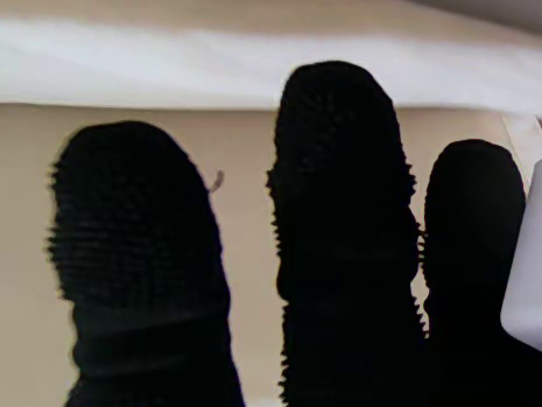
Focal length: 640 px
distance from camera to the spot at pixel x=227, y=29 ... 43.2 cm
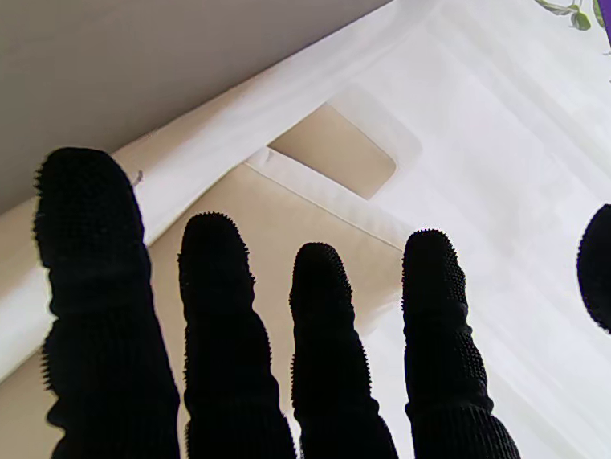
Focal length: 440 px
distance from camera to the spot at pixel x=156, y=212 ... 41.5 cm
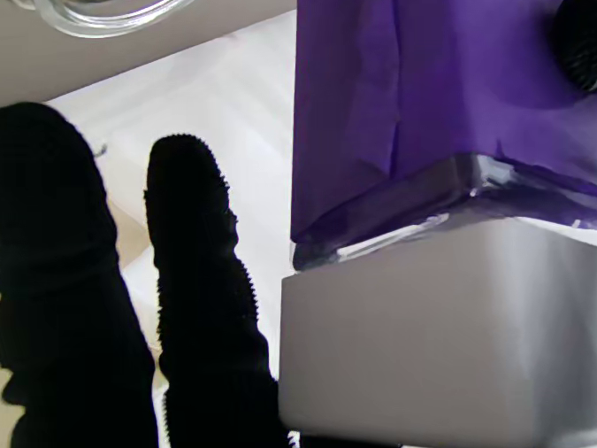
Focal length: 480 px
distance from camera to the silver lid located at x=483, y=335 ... 6.5 cm
